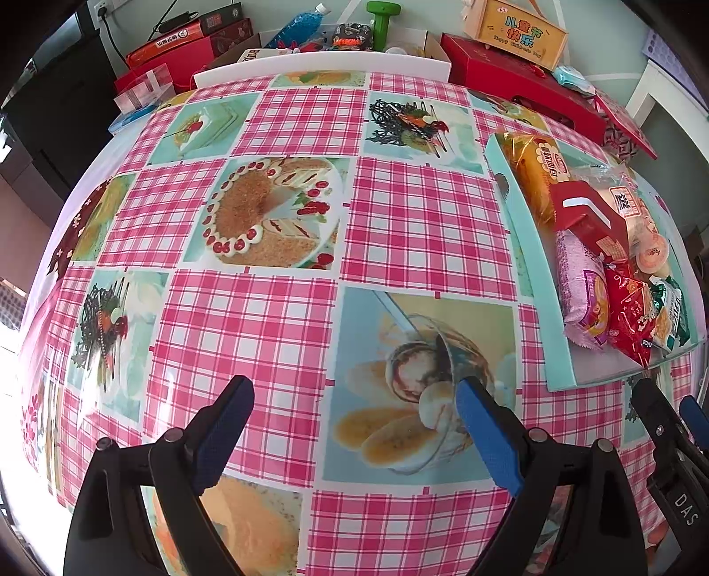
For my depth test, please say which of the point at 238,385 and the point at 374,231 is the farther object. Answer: The point at 374,231
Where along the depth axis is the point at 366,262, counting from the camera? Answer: 6.9 inches
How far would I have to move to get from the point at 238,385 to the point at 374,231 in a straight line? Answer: 5.3 inches
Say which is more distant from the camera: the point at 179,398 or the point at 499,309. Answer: The point at 499,309
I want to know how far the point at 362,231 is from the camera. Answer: 7.3 inches
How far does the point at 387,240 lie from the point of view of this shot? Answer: 7.2 inches
